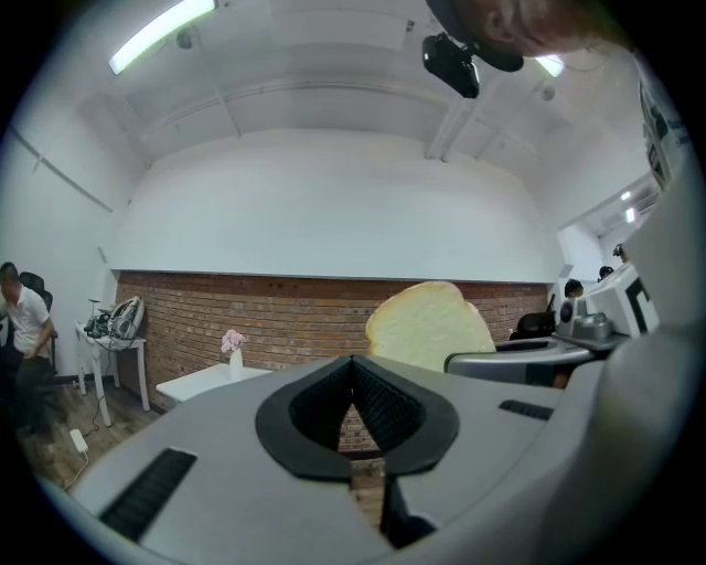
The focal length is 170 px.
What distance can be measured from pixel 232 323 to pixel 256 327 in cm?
20.8

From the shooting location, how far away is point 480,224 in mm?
1379

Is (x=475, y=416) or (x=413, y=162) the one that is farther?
(x=413, y=162)

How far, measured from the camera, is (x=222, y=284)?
44.49 inches

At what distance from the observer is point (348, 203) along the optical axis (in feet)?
4.031

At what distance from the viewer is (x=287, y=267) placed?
1.071m

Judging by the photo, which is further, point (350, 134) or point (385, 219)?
point (350, 134)

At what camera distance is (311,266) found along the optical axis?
3.579ft

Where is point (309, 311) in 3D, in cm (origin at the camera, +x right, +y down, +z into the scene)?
(-31.3, 22.7, 115.9)

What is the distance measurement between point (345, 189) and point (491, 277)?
150.3cm

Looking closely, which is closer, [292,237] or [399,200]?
[292,237]

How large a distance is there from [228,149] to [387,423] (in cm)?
233.4

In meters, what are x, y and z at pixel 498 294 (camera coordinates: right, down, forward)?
(1.482, 0.143, 1.383)

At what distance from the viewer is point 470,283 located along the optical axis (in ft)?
4.477

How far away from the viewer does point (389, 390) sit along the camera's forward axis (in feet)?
0.235

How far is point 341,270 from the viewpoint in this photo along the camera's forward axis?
3.636ft

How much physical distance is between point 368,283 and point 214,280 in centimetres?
125.5

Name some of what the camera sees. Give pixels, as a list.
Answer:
- person (22,321)
